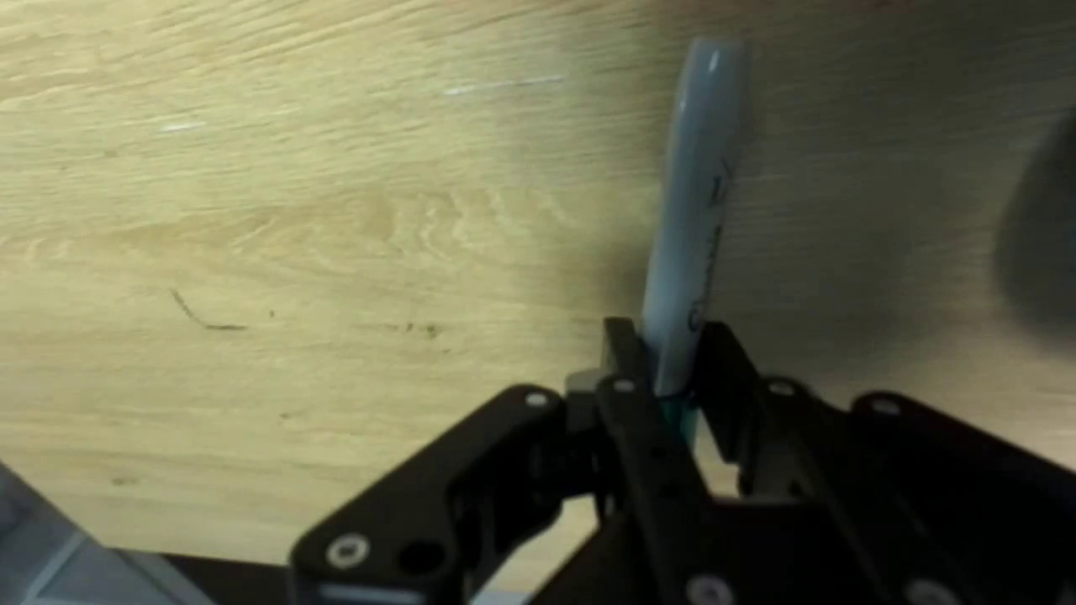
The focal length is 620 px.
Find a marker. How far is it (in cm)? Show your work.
Location: (693, 192)
Edge pixels: (664, 397), (725, 41)
Size in pixels = sqrt((725 - 664)^2 + (397 - 41)^2) = 361 px
Real size: about 8.3 cm
Depth = focal length * real size / size in pixels = 620 * 8.3 / 361 = 14.3 cm
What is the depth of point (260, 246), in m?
0.272
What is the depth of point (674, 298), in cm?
14.5
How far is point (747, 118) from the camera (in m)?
0.194
